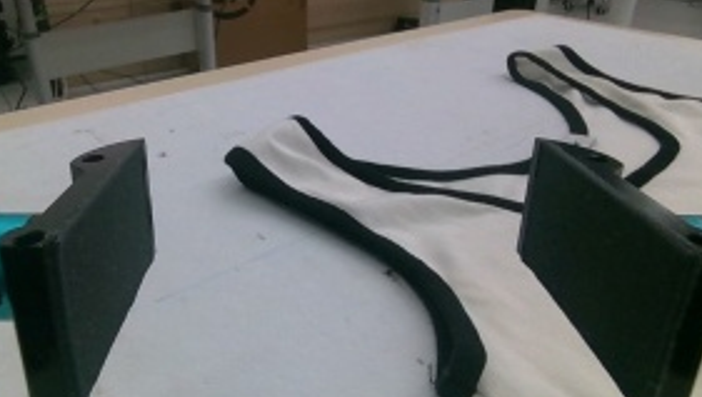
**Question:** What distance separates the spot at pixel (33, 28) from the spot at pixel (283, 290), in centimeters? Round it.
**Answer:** ~162 cm

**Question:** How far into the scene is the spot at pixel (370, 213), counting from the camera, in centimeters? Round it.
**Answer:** Approximately 26 cm.

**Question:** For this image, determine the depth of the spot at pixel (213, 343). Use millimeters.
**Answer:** The camera is 179 mm from the spot at pixel (213, 343).

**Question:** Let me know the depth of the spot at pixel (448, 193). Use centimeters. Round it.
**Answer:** The spot at pixel (448, 193) sits about 27 cm away.

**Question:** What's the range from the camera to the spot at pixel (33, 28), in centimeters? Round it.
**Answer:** It's 145 cm away.

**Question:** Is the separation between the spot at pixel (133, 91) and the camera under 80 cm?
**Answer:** Yes

